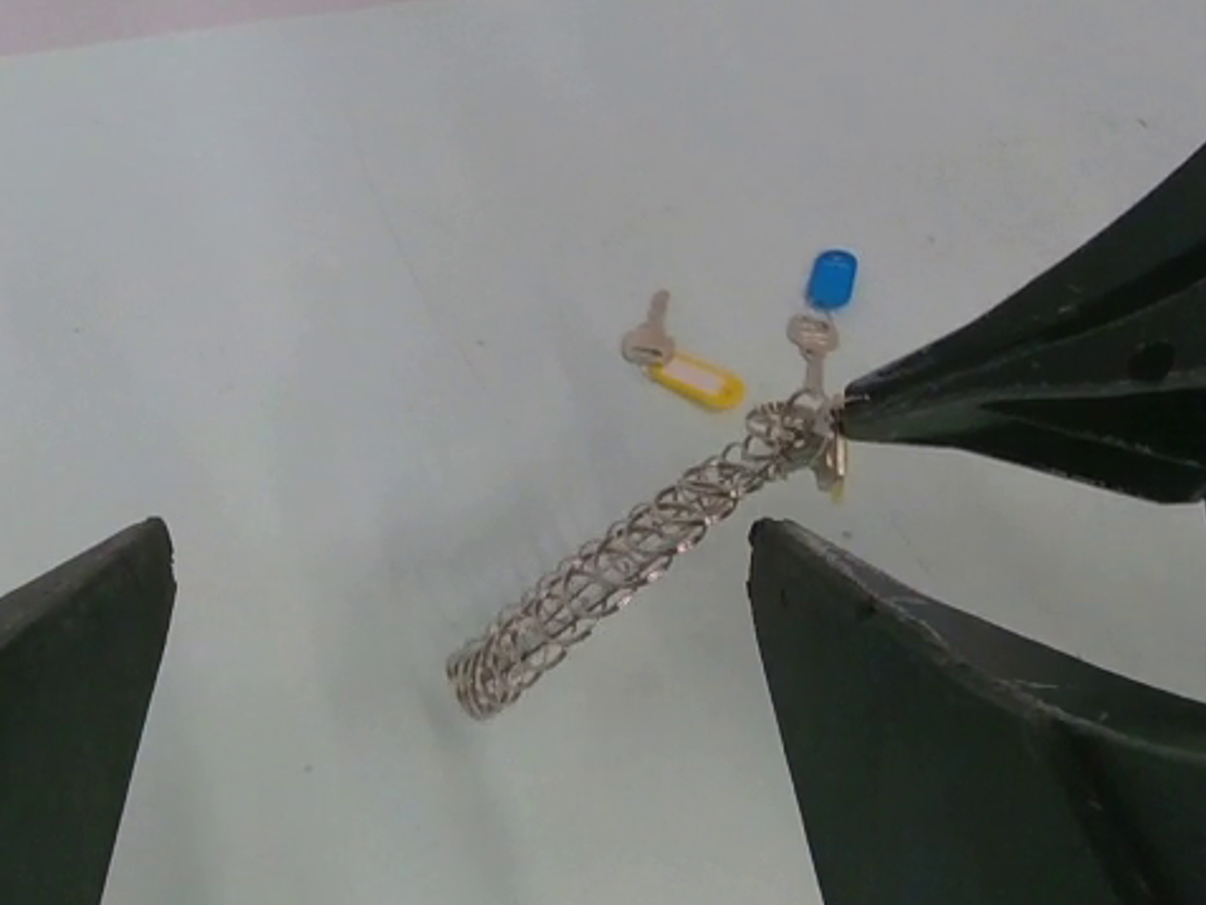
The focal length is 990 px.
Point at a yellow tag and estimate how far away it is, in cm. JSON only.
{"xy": [688, 375], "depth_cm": 49.4}
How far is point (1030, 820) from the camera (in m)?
0.08
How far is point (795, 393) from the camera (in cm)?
49.9
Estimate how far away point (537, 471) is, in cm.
46.4
